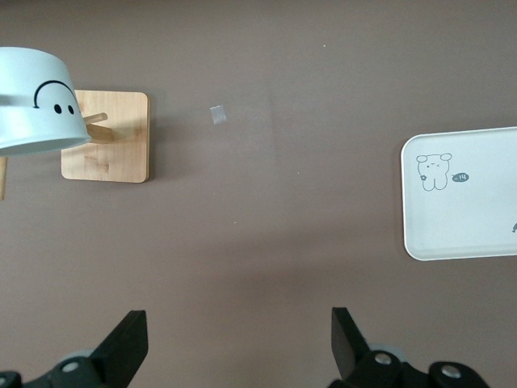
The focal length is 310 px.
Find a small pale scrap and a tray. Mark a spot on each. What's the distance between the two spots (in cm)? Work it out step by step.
Small pale scrap: at (218, 111), depth ≈ 55.4 cm
Tray: at (458, 174), depth ≈ 53.6 cm
Gap in the image plane ≈ 43.1 cm
Depth gap = 55.4 - 53.6 = 1.8 cm
Total distance = √(gap in the image plane² + depth gap²) = √(43.1² + 1.8²) = 43.1 cm
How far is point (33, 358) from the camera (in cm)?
62.1
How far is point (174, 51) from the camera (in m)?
0.549
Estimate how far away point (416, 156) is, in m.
0.537
